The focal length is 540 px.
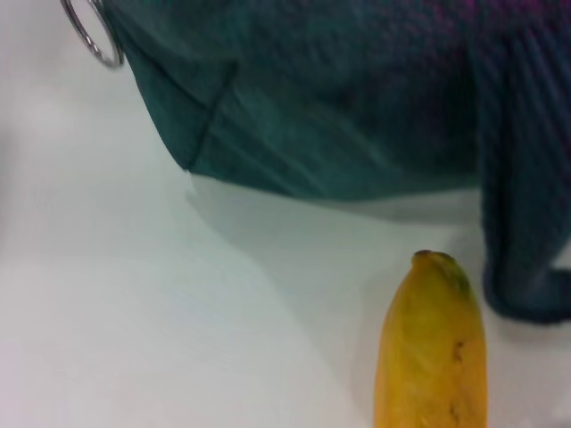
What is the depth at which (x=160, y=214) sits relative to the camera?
0.730 feet

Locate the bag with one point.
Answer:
(312, 98)

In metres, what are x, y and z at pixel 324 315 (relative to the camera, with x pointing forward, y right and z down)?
(0.215, 0.013, 0.039)

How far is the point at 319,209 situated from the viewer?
0.223 meters

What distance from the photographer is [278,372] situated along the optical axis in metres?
0.210

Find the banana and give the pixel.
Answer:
(433, 343)

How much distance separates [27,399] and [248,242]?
10.2 cm

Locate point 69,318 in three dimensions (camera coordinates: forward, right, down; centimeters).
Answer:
(21.4, -8.7, 4.0)

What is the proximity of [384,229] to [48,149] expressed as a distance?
0.144 m

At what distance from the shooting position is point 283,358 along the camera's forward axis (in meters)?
0.211

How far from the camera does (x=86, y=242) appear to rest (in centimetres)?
22.0

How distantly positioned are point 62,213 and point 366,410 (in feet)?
0.472

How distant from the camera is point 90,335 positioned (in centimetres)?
21.2

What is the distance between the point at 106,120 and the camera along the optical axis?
0.762 ft

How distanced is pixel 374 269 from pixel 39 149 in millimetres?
148

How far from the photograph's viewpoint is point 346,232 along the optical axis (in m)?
0.222
